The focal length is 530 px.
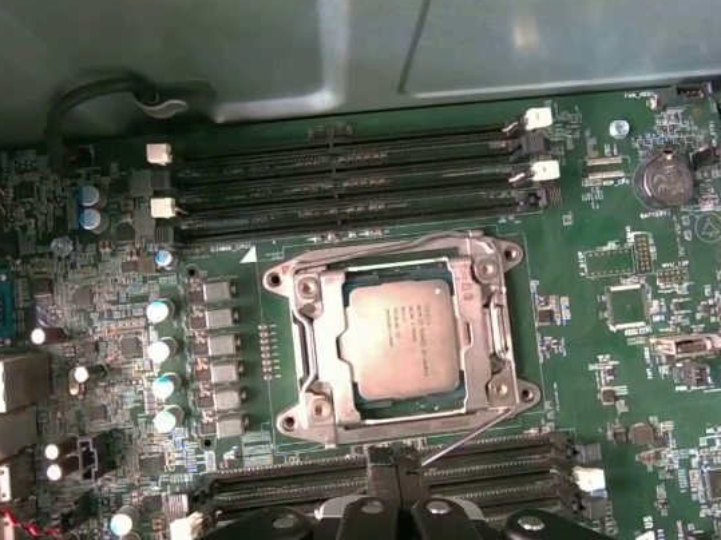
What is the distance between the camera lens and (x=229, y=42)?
0.156m

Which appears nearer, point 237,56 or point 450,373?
point 237,56

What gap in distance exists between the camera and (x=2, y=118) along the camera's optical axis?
0.180m

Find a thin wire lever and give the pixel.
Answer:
(447, 449)

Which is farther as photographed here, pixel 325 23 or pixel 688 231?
pixel 688 231

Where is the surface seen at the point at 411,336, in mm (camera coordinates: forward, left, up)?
(201, -19, -25)

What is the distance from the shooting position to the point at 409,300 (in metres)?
0.201

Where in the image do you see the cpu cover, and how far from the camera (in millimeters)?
(316,345), 202 millimeters

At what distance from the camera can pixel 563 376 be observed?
0.211m

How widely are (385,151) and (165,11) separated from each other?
9.9 centimetres

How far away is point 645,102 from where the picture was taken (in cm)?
21.8

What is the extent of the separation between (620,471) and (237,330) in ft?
0.529

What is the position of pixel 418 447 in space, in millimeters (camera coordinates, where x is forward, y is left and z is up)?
(207, -22, -69)

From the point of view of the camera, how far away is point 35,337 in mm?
192

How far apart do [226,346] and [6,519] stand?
9.6 cm

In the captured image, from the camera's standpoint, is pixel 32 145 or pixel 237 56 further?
pixel 32 145

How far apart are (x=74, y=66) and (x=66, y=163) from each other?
5.9 cm

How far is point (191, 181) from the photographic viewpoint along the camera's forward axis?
0.206m

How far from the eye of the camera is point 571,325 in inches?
8.36
